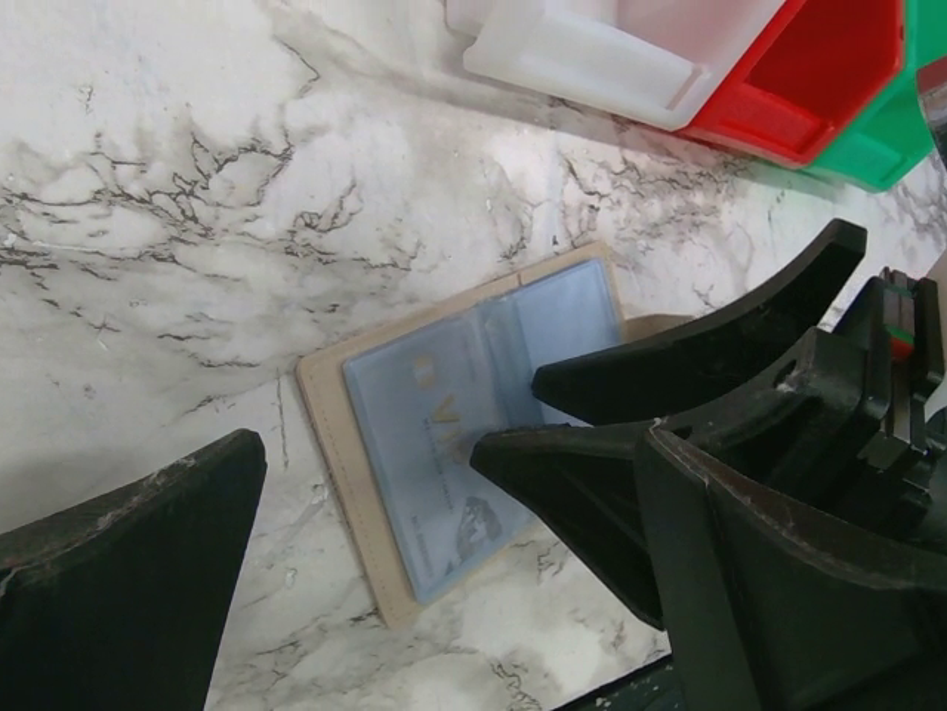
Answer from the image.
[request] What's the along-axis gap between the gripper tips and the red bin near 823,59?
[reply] About 25.6 cm, forward only.
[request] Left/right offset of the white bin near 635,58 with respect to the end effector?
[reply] Best guess: 6.7 cm to the right.
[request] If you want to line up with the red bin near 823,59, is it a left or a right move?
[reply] Going by the photo, right.
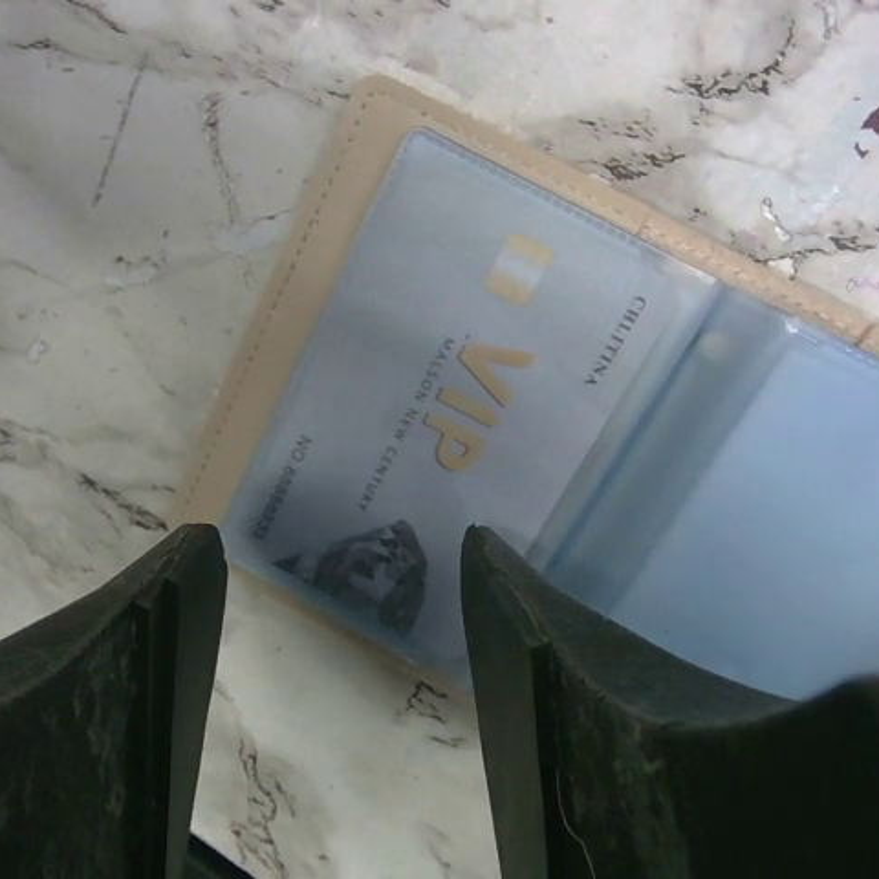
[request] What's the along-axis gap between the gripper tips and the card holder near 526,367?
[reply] About 2.5 cm, forward only.
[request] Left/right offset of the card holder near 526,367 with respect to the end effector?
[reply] Best guess: 3.5 cm to the right.
